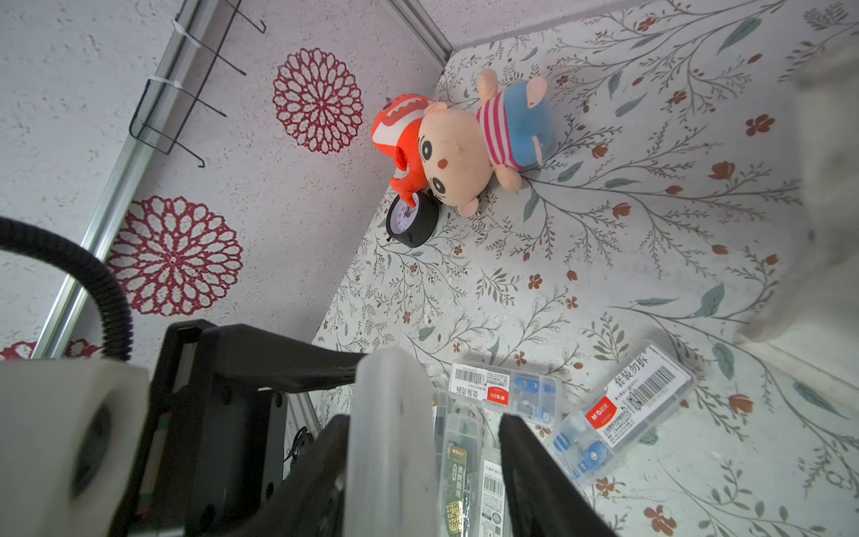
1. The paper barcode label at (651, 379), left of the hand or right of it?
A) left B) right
B
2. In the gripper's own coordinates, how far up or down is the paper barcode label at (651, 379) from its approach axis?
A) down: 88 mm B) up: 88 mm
A
